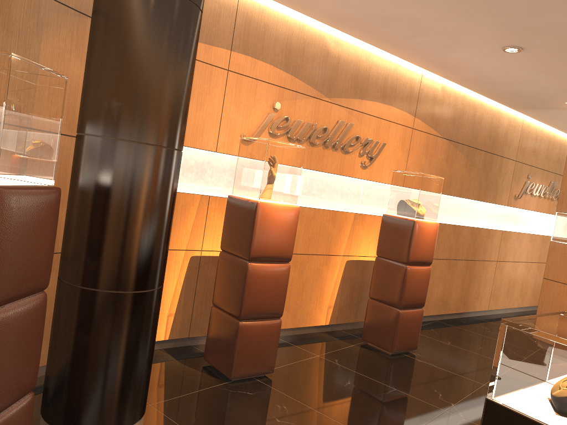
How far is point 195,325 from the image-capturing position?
15.2ft

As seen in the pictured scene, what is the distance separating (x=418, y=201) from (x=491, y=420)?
323 centimetres

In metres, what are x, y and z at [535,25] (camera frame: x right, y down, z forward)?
(2.12, -1.58, 4.13)

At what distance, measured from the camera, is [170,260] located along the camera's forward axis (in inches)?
171

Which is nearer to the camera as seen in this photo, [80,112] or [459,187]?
[80,112]

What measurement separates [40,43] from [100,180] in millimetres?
1112

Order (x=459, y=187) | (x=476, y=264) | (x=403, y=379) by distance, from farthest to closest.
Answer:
1. (x=476, y=264)
2. (x=459, y=187)
3. (x=403, y=379)

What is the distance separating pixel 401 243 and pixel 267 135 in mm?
1865

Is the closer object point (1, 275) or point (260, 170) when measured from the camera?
point (1, 275)

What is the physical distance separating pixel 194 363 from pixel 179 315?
0.47 m

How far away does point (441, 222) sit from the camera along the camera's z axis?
6914mm

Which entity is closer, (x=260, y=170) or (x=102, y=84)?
(x=102, y=84)

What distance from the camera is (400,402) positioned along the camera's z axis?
4135 millimetres

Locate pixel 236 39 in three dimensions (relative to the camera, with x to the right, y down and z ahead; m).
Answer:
(-0.42, -1.57, 4.45)

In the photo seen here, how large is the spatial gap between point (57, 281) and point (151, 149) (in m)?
0.96

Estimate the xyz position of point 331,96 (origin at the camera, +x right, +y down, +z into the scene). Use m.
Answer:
(0.52, -1.25, 5.27)

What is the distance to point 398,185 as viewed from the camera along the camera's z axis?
5.43m

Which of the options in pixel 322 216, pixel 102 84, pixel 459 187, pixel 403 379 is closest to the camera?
pixel 102 84

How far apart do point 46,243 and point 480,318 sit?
7.29m

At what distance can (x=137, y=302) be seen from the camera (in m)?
2.81

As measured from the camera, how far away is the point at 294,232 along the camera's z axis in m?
4.15

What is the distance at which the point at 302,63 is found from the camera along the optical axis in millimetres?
4955

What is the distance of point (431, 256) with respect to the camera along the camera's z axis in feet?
17.9
